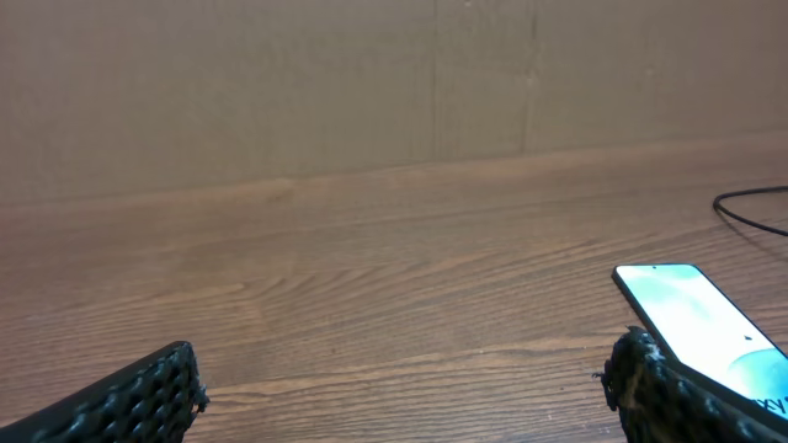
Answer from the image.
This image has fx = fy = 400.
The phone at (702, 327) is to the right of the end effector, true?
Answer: Yes.
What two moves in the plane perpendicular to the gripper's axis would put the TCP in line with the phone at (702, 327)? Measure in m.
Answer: Right by 0.236m and down by 0.133m.
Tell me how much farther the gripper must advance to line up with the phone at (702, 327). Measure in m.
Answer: 0.167m.
